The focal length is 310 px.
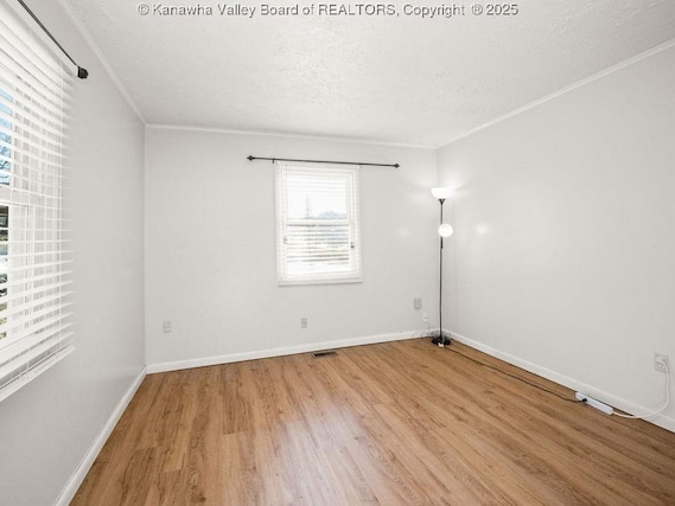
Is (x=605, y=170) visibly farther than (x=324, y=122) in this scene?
No

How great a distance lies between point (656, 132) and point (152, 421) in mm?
4040

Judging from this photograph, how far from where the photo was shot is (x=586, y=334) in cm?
259

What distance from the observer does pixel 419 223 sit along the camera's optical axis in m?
4.10

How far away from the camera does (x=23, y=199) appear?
126 cm

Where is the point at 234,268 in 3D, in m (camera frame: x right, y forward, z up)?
(-1.12, 3.35, -0.16)

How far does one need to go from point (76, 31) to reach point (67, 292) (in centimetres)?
142

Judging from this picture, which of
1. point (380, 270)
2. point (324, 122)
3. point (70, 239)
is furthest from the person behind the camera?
point (380, 270)

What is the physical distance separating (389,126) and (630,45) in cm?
188

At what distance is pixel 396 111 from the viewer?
3047mm

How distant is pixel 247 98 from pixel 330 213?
1.54 meters

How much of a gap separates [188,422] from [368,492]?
1.38 meters

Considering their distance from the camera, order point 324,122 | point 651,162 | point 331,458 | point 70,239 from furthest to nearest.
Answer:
point 324,122
point 651,162
point 331,458
point 70,239

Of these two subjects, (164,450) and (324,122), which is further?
(324,122)

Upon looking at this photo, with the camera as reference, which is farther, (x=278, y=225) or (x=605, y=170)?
(x=278, y=225)

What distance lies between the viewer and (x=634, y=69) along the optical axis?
2260 millimetres

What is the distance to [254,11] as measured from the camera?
5.47ft

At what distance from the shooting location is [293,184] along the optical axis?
358 centimetres

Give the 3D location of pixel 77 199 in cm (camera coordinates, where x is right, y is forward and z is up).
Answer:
(-143, 167, 30)

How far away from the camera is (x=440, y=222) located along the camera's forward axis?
13.7 feet

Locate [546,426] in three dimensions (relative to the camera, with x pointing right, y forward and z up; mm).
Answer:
(1422, 2181, -1182)

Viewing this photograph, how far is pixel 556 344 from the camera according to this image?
2.82 meters

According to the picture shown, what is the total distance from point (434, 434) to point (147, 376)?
2655mm
